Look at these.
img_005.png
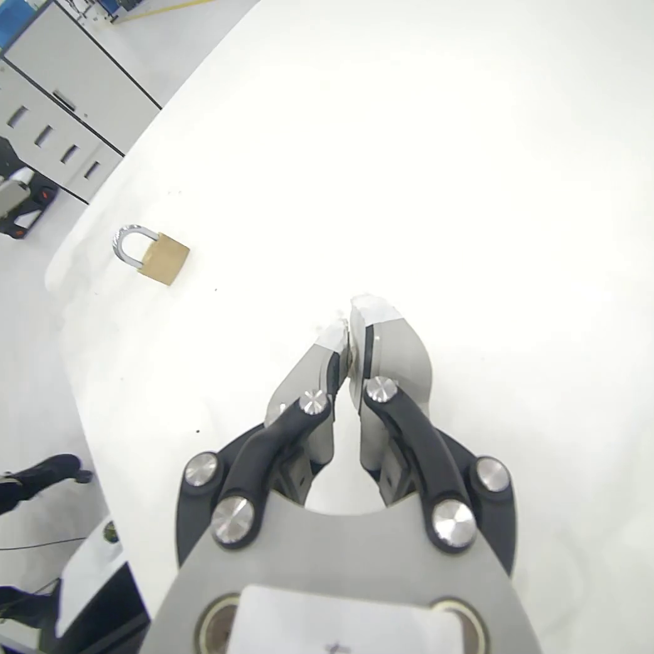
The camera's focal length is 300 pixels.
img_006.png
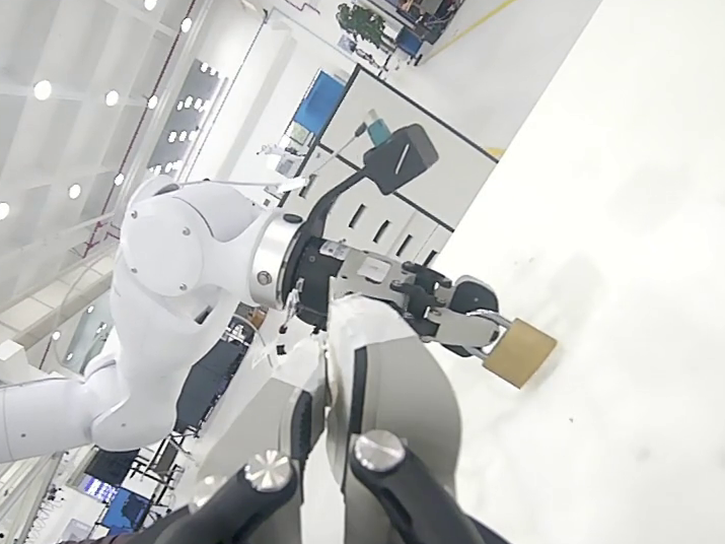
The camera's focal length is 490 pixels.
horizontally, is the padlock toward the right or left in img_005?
left
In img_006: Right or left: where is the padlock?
right
